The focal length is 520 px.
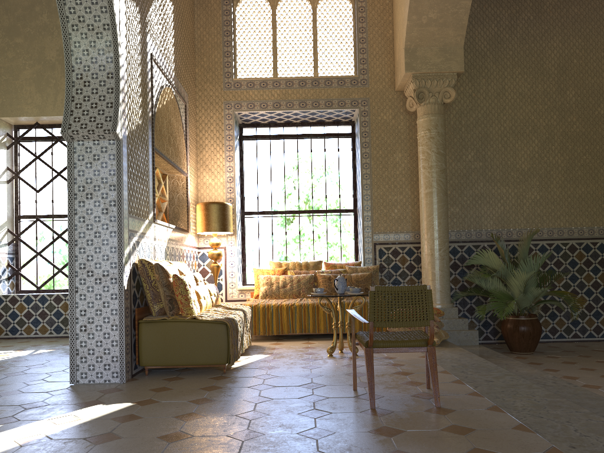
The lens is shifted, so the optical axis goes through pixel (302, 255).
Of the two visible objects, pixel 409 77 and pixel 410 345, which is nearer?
pixel 410 345

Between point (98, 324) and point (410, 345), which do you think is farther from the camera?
point (98, 324)

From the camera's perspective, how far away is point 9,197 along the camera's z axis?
12.2m

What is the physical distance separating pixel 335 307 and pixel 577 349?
502 cm

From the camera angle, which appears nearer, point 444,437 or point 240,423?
point 444,437

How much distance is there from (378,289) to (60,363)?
564 centimetres

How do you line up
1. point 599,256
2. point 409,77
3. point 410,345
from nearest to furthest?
point 410,345
point 409,77
point 599,256

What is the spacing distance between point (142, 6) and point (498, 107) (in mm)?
7869

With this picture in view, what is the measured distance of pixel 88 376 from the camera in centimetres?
661

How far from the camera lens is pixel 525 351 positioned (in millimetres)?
10116

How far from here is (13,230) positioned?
12.3 metres

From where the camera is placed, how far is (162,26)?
9.00 m

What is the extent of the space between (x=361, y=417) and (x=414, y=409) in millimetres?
604

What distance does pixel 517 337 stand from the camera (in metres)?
10.1

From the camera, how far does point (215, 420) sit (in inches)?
192

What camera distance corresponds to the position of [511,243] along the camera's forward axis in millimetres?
11655

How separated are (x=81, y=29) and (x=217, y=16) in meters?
5.84

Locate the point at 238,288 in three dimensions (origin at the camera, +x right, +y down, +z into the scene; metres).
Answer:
(-1.42, 0.72, 11.58)

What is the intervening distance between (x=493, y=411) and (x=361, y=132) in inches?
315

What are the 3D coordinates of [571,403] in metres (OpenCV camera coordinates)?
(2.67, 1.47, 5.17)

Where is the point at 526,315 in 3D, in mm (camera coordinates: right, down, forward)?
(4334, 1162, 10086)

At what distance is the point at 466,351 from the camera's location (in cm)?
845

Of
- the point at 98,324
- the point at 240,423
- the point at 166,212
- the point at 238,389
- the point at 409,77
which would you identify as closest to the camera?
the point at 240,423
